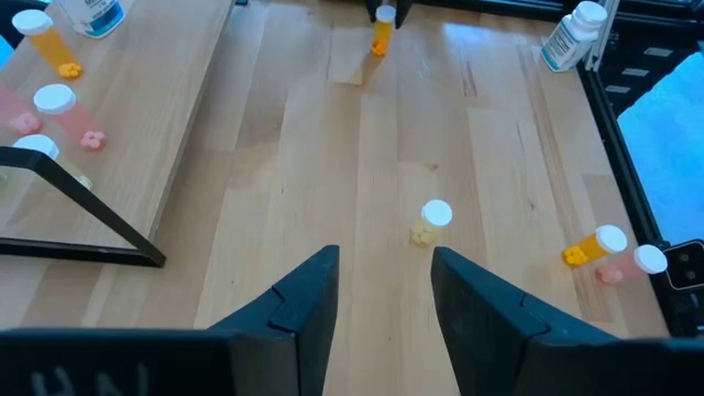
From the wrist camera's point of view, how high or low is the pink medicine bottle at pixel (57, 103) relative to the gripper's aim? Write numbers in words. Up: three centimetres
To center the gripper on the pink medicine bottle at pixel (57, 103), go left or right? Left
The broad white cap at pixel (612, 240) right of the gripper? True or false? True
